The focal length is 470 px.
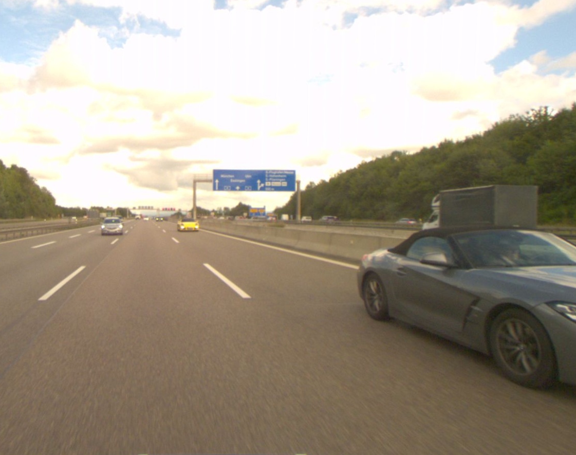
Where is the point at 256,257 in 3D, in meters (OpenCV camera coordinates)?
(-1.54, 1.19, 18.97)

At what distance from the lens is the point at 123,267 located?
13897 millimetres

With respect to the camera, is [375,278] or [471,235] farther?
[471,235]

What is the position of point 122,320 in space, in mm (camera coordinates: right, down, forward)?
(-2757, 1556, 7296)

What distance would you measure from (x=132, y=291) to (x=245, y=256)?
946 cm

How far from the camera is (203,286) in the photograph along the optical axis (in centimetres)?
1098

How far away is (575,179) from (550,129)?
704 inches

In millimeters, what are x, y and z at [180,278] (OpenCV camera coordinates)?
(-3022, 1385, 12391)

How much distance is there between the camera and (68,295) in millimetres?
8925

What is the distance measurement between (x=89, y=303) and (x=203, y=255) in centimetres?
1154

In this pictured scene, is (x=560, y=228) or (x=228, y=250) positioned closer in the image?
(x=228, y=250)

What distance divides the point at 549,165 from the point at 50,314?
75.4m

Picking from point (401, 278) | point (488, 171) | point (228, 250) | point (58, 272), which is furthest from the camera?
point (488, 171)

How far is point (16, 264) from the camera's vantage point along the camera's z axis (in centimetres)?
1430

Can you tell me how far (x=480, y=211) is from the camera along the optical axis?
31.9 meters

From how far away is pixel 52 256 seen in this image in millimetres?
17048

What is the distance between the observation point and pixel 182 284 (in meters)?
11.3

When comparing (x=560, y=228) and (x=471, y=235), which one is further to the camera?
(x=471, y=235)

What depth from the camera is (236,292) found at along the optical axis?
1036cm

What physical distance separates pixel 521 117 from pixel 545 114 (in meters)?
4.17

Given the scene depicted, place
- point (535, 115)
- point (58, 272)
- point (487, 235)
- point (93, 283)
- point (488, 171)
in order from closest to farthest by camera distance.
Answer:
1. point (93, 283)
2. point (58, 272)
3. point (487, 235)
4. point (488, 171)
5. point (535, 115)

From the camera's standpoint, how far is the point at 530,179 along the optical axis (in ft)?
253

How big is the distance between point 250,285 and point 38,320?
5.68 m
